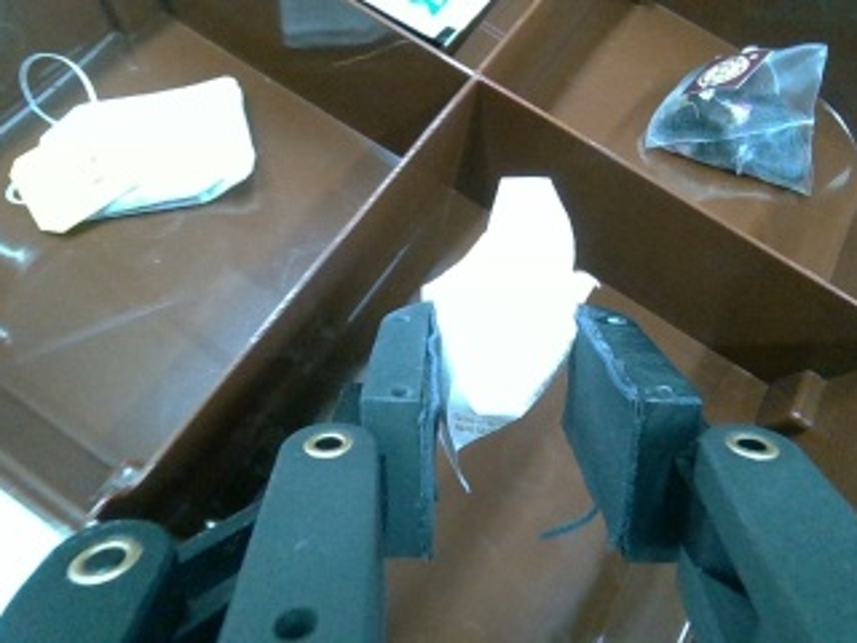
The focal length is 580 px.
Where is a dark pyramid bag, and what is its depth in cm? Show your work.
Pixel: (743, 111)
Opposite edges: (664, 103), (815, 119)
Size in pixels = sqrt((815 - 664)^2 + (119 - 103)^2) = 152 px
Actual size ≈ 4.8 cm
Distance = focal length * actual size / size in pixels = 580 * 4.8 / 152 = 18.3 cm
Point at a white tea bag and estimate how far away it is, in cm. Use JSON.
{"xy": [512, 312], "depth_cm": 9.9}
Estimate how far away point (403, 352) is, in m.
0.085
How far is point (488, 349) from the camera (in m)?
0.099
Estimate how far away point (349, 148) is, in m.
0.187
